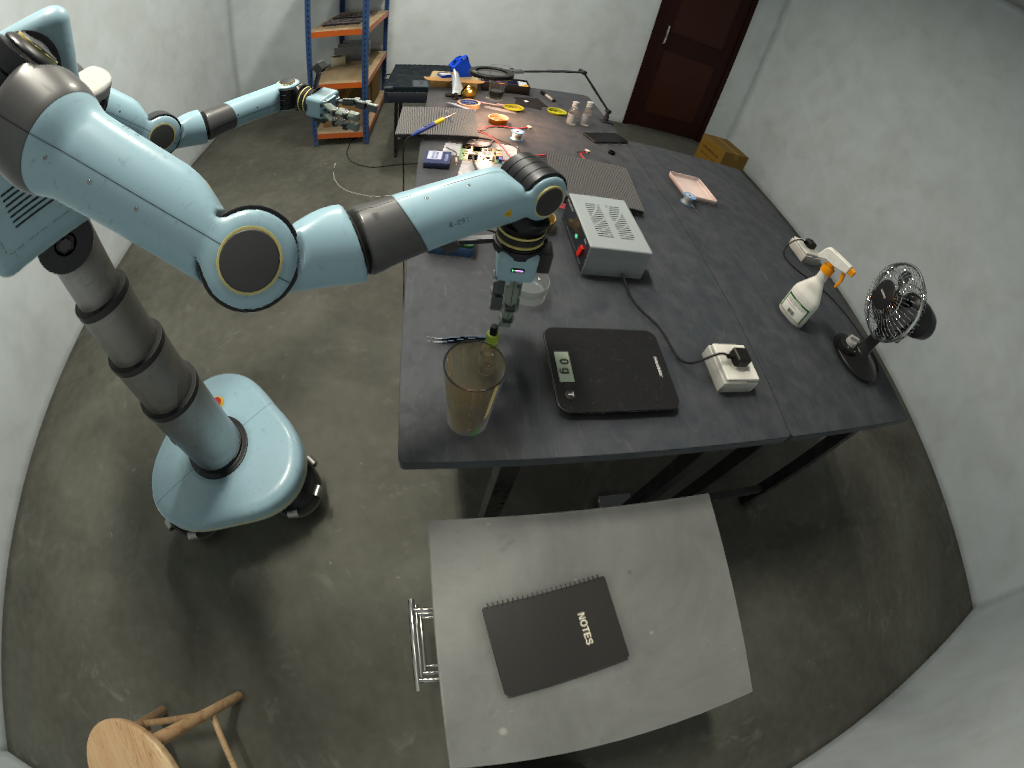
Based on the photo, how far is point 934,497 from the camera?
1.61m

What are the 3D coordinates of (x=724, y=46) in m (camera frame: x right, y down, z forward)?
(1.977, -3.140, 2.734)

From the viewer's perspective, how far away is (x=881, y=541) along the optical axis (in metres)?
1.42

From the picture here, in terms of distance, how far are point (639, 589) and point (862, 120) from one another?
360.4cm

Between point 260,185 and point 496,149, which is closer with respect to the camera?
point 496,149

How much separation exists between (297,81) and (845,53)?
385.8 cm

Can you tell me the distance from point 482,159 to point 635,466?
44.59 inches

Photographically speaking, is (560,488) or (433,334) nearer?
(433,334)

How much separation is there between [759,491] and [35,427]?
3.02m

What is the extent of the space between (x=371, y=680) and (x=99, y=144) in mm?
1279

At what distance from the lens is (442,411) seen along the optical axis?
0.62m

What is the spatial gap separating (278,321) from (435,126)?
39.74 inches

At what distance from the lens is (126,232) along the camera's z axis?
237mm

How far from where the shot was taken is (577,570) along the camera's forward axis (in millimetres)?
663

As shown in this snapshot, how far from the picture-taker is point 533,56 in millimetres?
2883

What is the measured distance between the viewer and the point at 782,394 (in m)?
0.76

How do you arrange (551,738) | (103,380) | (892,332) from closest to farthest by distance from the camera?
1. (551,738)
2. (892,332)
3. (103,380)

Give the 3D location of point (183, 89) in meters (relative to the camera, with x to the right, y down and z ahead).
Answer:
(-2.285, -2.049, 1.822)

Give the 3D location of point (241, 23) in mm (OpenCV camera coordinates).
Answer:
(-2228, -2970, 2093)

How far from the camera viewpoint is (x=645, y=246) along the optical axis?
81.5 centimetres

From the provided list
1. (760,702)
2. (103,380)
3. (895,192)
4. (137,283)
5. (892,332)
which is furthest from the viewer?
(895,192)

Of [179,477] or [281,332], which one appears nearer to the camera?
[179,477]

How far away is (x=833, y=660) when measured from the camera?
3.580 feet
